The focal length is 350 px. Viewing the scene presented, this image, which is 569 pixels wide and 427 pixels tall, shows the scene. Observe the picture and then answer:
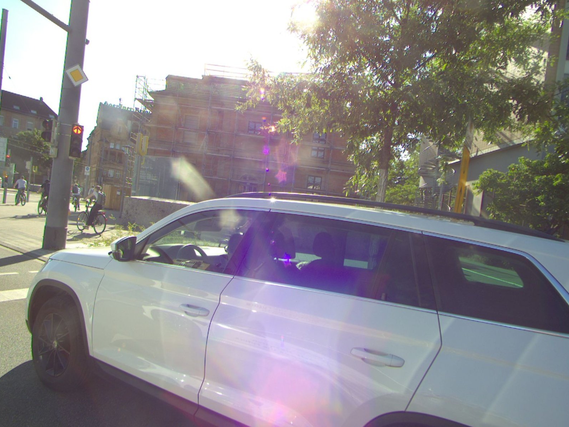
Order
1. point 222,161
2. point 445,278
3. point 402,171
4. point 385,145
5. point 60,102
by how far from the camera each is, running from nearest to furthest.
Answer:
point 445,278, point 385,145, point 402,171, point 60,102, point 222,161

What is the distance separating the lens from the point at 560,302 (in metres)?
1.48

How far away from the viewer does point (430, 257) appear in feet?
5.30

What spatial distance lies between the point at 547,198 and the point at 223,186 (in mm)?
23702

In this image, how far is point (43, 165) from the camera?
6938cm

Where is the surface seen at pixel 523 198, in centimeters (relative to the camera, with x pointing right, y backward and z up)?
(1325, -2011, 79)

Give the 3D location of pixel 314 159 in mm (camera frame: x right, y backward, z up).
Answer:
(2774, -33396, 4931)

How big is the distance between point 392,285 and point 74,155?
28.3 feet

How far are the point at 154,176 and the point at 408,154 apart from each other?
22.0m

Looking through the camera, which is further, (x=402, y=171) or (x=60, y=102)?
(x=60, y=102)

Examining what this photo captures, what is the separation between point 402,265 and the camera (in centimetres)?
175

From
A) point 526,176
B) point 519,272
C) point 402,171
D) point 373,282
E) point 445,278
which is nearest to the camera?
point 519,272

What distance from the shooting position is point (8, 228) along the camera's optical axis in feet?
38.8

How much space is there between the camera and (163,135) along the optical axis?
33.2 metres

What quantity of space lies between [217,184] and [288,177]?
6688 millimetres

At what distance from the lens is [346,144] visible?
512cm

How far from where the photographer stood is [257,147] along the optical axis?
3875cm

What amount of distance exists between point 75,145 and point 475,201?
92.0 feet

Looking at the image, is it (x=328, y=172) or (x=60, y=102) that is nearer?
(x=60, y=102)

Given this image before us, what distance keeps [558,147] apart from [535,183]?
64.4ft

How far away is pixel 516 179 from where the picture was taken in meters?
20.3

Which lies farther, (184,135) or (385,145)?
(184,135)

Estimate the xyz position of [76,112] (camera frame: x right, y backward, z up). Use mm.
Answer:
(-5350, -8871, 2493)
